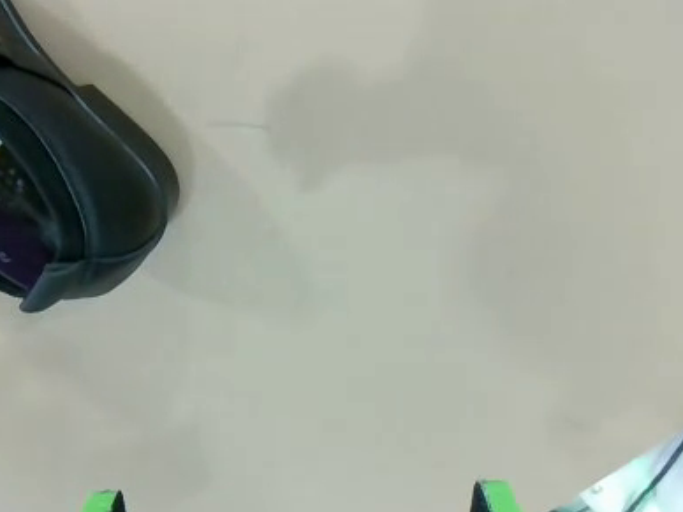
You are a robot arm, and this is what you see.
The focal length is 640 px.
Range to the surface at (650,317)? Give it in cm.
=> 31.0cm
Measure how much further back the surface at (235,386) is relative to the surface at (432,2). Give it in cm.
=> 8.6cm
Estimate the real-world distance between the surface at (60,125) and the surface at (650,317). Give it in cm.
=> 29.5cm
Find the depth of the surface at (60,125). Give it in cm.
=> 23.0cm
Need the closer of the surface at (92,46) and the surface at (433,407) to the camera.
=> the surface at (92,46)
